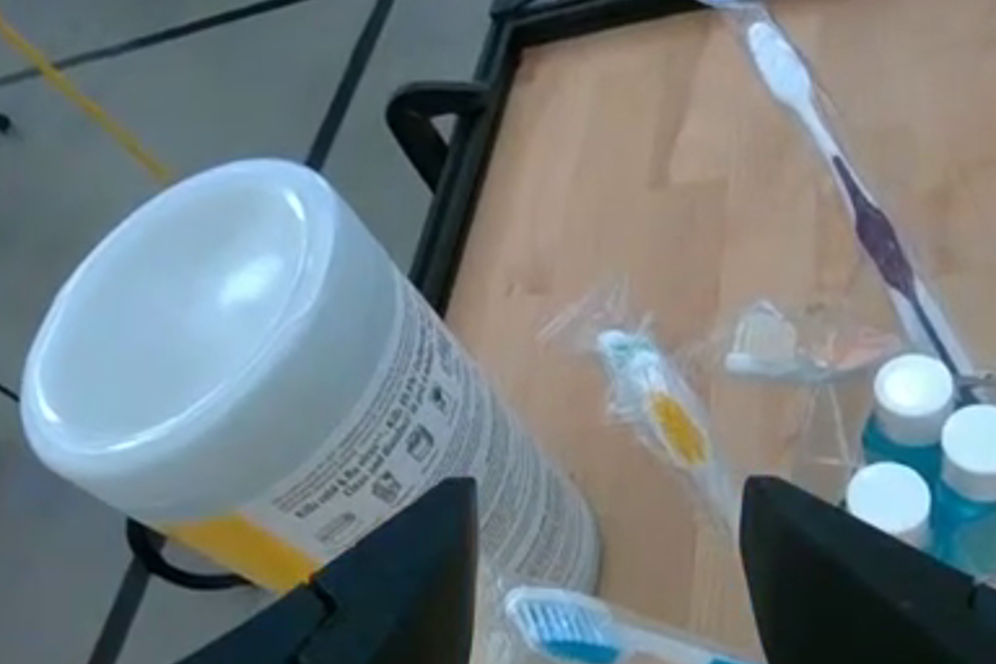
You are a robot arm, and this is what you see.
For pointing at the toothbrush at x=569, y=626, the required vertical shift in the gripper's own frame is down.
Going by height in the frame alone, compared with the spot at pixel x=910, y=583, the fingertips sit higher.
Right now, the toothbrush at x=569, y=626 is 88 millimetres from the gripper tips.
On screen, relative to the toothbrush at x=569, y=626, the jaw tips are higher.
